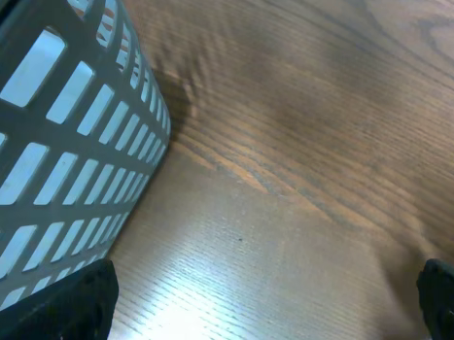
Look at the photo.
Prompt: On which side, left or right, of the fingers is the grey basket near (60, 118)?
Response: left

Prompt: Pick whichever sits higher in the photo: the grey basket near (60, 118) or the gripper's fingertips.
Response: the grey basket near (60, 118)

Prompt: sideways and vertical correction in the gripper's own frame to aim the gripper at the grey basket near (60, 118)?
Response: left by 3.2 in / up by 1.4 in

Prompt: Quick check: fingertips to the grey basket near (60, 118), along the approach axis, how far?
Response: 1.9 in

